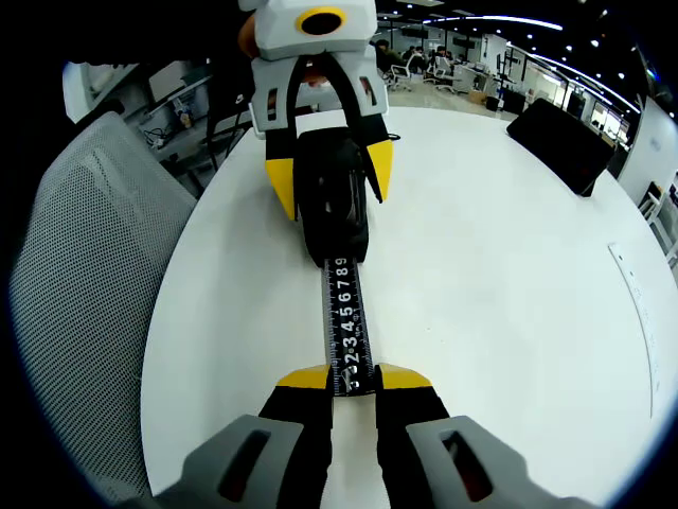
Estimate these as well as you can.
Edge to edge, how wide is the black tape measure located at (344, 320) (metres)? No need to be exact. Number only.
0.02
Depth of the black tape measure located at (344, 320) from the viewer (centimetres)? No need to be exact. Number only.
13
